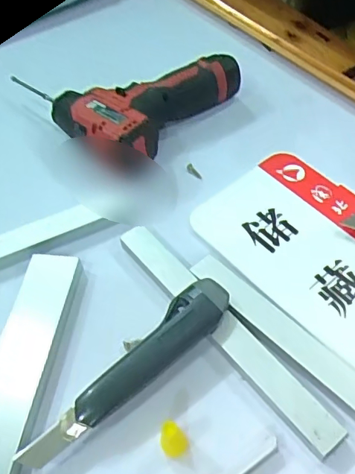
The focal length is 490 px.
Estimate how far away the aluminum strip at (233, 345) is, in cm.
39.5
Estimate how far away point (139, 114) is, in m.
0.500
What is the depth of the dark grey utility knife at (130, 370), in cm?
36.7
